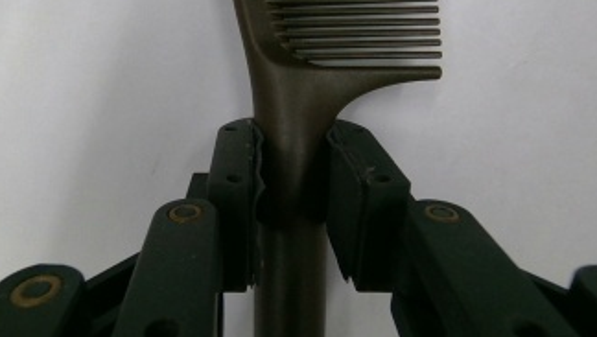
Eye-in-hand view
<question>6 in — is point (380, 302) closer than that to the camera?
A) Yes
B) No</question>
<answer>A) Yes</answer>
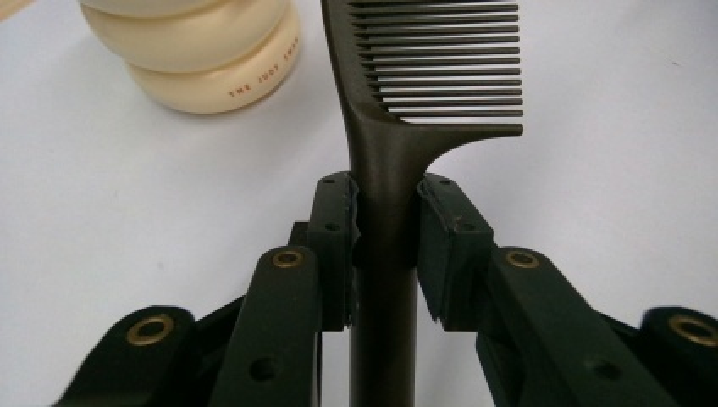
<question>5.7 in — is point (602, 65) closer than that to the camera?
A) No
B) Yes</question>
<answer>A) No</answer>
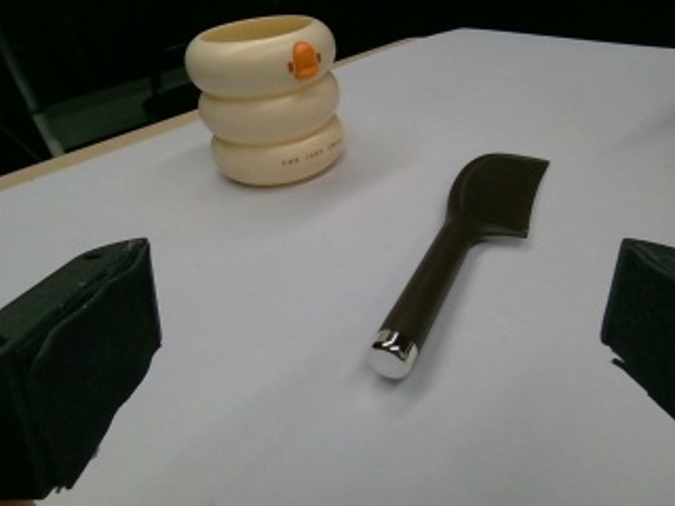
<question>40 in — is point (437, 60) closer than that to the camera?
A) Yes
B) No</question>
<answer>A) Yes</answer>
